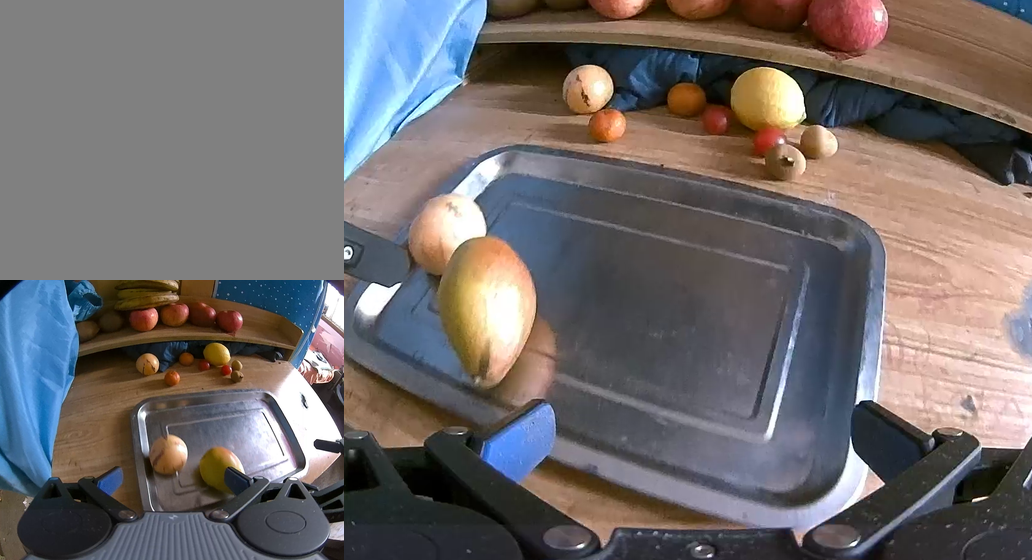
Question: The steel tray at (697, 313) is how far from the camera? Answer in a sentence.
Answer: The estimated depth of the steel tray at (697, 313) from the camera is 24.7 centimeters.

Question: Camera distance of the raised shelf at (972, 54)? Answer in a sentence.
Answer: The camera sees the raised shelf at (972, 54) at a depth of 36.1 centimeters.

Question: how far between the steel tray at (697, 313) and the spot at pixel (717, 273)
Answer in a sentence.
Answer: The Euclidean distance from the steel tray at (697, 313) to the spot at pixel (717, 273) measures 3.1 centimeters.

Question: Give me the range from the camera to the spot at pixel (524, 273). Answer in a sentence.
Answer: The spot at pixel (524, 273) has a depth from the camera of 21.8 centimeters.

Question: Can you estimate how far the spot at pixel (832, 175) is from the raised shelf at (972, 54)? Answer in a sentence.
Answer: A straight line from the raised shelf at (972, 54) to the spot at pixel (832, 175) would be 23.6 centimeters long.

